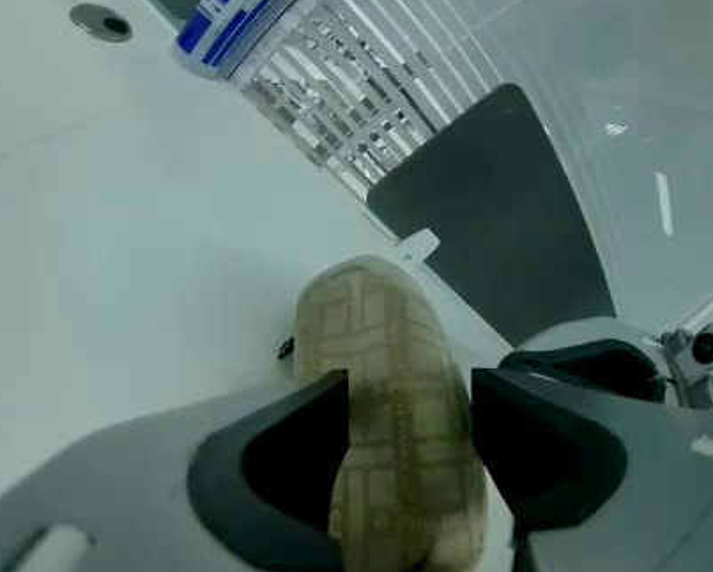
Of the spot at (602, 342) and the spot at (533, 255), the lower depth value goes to the spot at (602, 342).
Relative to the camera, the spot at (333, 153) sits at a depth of 32.7 centimeters.
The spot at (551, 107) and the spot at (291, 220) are 36.7 centimeters apart.
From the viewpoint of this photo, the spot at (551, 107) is 25.0 centimeters away.
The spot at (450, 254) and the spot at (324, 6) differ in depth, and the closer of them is the spot at (324, 6).
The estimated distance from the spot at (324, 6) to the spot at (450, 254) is 36.5 centimeters.
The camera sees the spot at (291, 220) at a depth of 24.4 centimeters.
